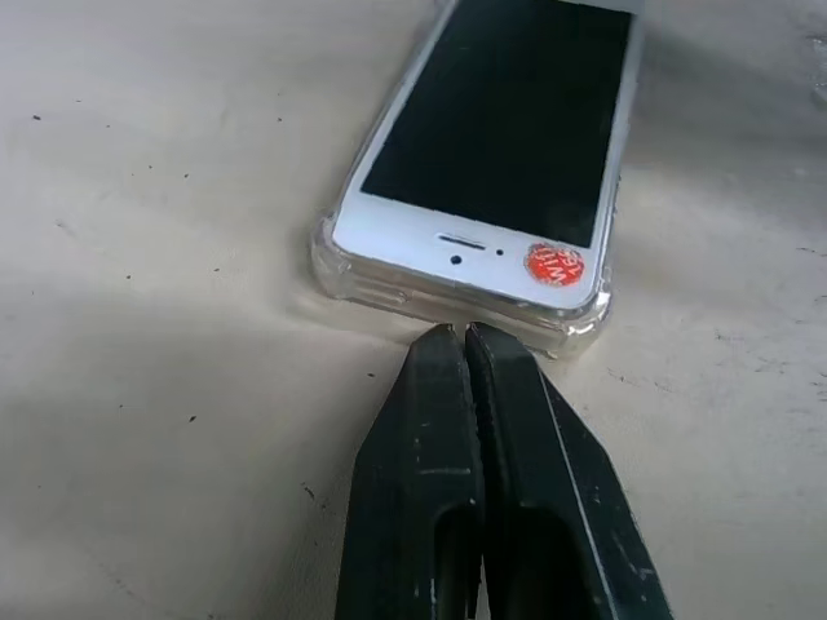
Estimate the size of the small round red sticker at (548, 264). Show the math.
Physical span ≈ 1.1 cm
Edges: (526, 260), (582, 272)
Apparent span = sqrt((582 - 526)^2 + (272 - 260)^2) = 57 px
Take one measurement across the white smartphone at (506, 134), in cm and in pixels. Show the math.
Physical span ≈ 5.6 cm
Edges: (386, 109), (620, 159)
Apparent span = sqrt((620 - 386)^2 + (159 - 109)^2) = 239 px
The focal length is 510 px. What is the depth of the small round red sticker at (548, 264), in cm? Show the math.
Depth = focal length * physical span / apparent span = 510 * 1.1 / 57 = 9.8 cm
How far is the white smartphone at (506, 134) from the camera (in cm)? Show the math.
Depth = focal length * physical span / apparent span = 510 * 5.6 / 239 = 11.9 cm
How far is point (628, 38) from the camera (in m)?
0.148
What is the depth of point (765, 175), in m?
0.136
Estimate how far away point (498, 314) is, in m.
0.100
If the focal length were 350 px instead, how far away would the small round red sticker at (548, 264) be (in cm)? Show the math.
Depth = focal length * physical span / apparent span = 350 * 1.1 / 57 = 6.8 cm
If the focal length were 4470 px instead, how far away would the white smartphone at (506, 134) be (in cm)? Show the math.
Depth = focal length * physical span / apparent span = 4470 * 5.6 / 239 = 104.7 cm
